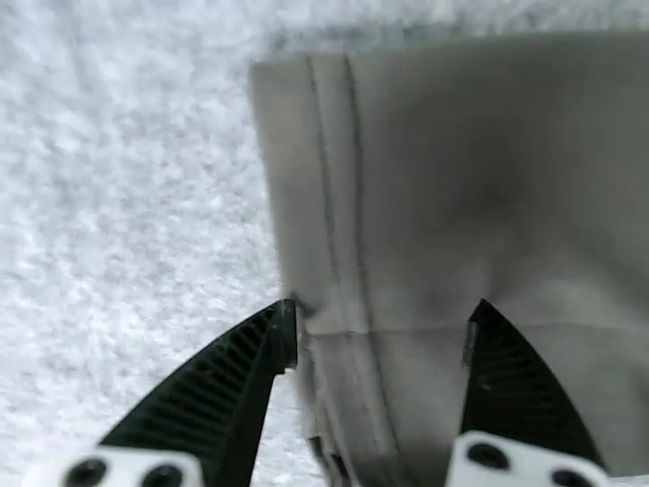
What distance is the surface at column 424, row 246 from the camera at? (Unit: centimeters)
11.6 centimeters.
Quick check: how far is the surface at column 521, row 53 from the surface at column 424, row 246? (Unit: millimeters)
48 millimeters.
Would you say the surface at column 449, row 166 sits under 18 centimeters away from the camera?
Yes.
